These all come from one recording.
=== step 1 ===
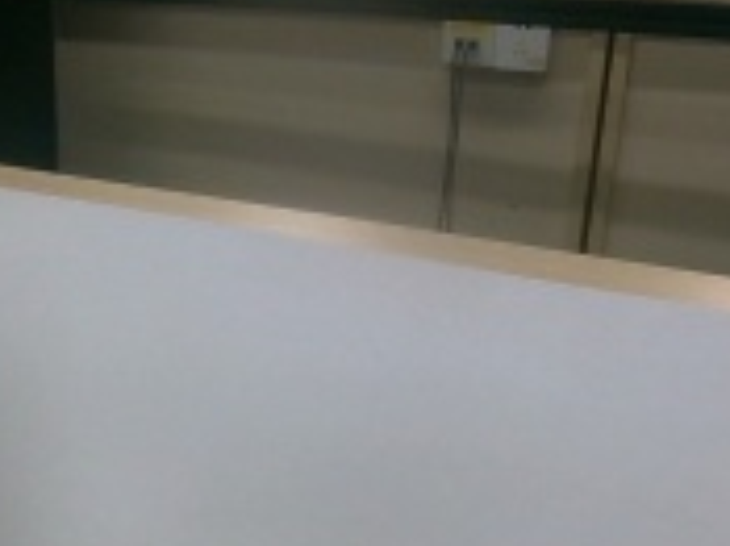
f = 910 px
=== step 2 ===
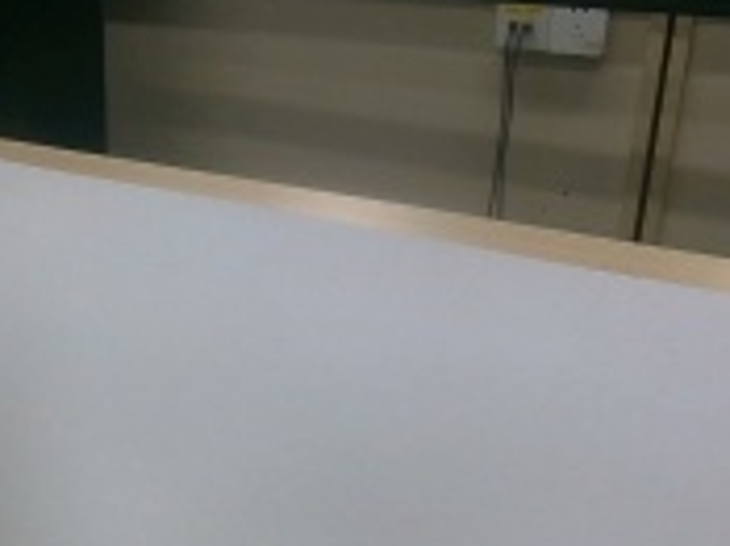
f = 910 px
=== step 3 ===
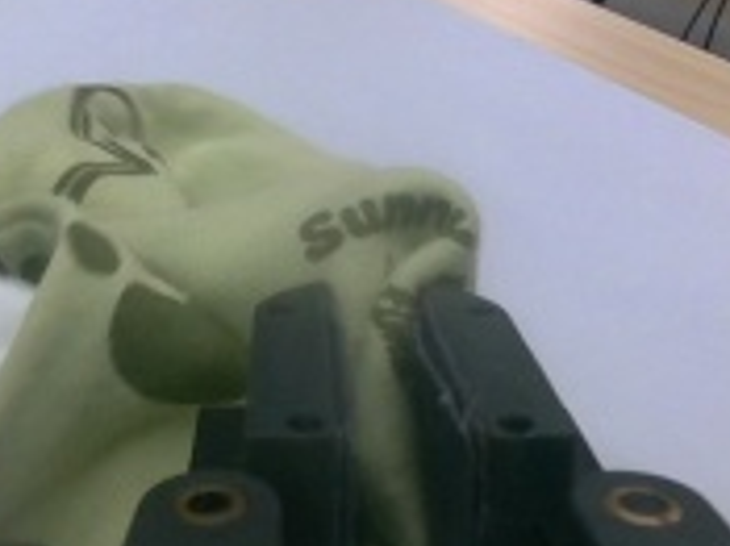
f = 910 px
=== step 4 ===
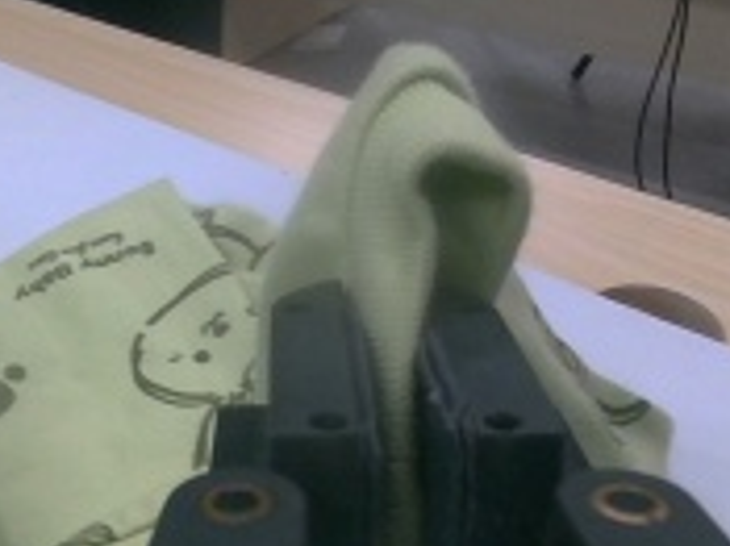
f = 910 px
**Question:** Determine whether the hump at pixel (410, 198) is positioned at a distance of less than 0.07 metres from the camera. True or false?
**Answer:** false

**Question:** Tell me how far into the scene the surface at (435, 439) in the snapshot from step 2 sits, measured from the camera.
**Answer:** Its depth is about 0.30 metres.

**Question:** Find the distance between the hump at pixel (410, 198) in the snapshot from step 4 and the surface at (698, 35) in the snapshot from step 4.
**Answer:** I get 1.35 metres.

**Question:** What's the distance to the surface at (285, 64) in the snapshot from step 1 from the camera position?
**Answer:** The surface at (285, 64) in the snapshot from step 1 sits about 1.60 metres away.

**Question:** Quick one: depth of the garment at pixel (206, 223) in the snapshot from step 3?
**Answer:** 0.11 metres, roughly.

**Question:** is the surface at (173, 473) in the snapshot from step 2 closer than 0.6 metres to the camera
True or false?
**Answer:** true

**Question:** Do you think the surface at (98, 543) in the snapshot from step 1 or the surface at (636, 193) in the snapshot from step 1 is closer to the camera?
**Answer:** The surface at (98, 543) in the snapshot from step 1, by the look of it.

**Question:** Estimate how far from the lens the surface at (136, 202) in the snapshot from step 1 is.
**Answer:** Around 0.62 metres.

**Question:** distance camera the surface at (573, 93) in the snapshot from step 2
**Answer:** It's about 1.48 metres away.

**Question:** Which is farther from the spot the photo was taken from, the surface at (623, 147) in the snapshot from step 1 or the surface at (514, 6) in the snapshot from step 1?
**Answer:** That's the surface at (623, 147) in the snapshot from step 1.

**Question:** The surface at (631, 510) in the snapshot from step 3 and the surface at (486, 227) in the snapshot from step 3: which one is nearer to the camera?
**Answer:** Should be the surface at (631, 510) in the snapshot from step 3.

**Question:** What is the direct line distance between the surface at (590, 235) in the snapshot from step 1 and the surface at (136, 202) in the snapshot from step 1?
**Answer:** It comes to 1.08 metres.

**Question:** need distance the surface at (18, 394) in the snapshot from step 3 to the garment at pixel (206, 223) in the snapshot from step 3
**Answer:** ~0.03 metres

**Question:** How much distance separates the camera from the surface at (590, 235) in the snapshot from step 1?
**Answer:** Its depth is about 1.56 metres.

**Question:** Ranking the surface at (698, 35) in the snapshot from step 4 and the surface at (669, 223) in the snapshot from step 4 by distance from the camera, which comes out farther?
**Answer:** My answer is the surface at (698, 35) in the snapshot from step 4.

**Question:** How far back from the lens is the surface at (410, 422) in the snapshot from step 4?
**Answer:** Looks like 0.09 metres.

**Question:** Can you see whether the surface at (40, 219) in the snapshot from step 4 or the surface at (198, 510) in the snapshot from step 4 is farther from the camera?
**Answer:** The surface at (40, 219) in the snapshot from step 4 is further.

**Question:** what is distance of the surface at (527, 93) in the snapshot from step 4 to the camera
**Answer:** Maybe 1.86 metres.

